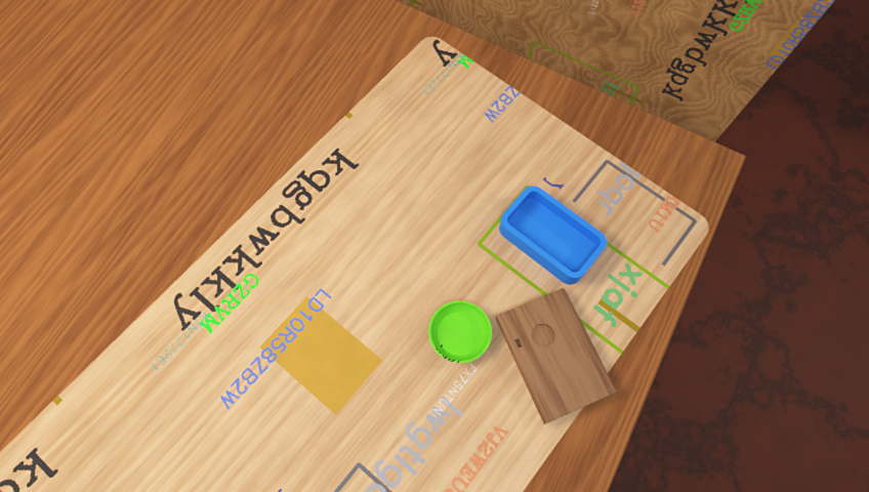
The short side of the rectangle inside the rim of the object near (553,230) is 4.6 centimetres.
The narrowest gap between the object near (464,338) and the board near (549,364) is 0.8 centimetres.
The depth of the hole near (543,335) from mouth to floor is 0.4 centimetres.
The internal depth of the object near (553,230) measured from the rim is 1.7 centimetres.
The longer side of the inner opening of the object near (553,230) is 8.6 centimetres.
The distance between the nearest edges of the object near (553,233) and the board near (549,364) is 0.9 centimetres.
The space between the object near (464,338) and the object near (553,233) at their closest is 7.6 centimetres.
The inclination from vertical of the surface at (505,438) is 90 deg.
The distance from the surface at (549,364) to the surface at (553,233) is 13.3 centimetres.
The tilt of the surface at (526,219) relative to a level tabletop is 0 deg.
